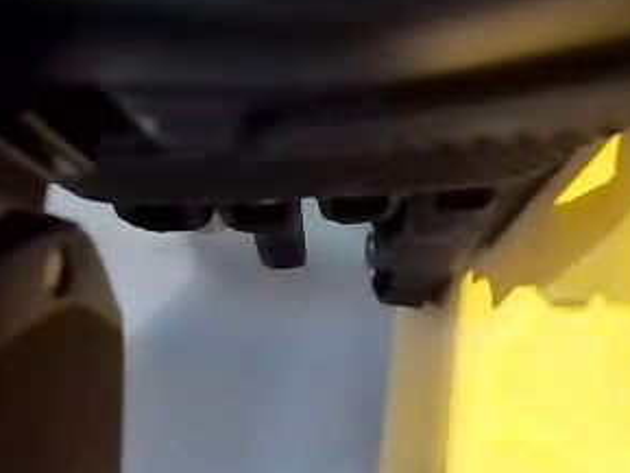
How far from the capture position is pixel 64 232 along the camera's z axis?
0.211 feet

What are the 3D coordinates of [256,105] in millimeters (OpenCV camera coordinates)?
(-5, -11, 61)

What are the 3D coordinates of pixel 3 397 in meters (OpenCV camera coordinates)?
(-0.026, 0.013, 0.052)

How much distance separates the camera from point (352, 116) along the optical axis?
0.209 feet

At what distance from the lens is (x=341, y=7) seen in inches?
2.08

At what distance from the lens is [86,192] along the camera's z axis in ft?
0.256

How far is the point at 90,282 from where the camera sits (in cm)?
7.0

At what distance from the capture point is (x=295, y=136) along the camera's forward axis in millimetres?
68

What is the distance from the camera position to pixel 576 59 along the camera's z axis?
0.060 metres

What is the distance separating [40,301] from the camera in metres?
0.059

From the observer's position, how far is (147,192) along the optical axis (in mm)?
80
